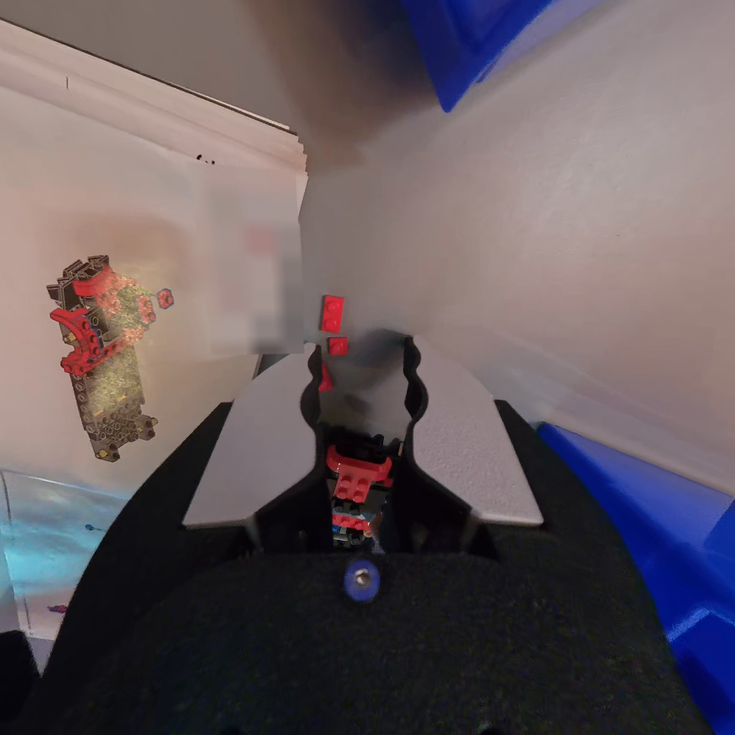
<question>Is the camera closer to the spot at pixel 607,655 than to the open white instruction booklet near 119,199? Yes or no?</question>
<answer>yes</answer>
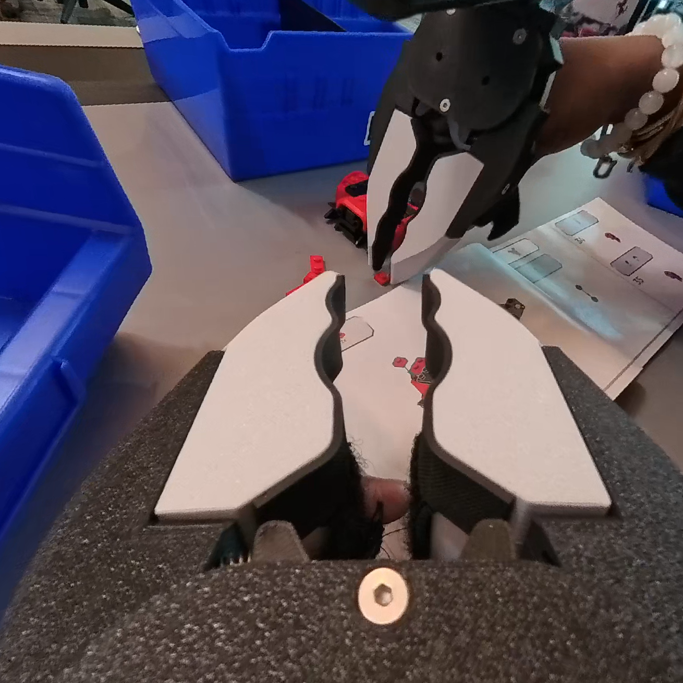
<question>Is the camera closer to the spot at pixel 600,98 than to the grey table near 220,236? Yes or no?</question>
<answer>yes</answer>
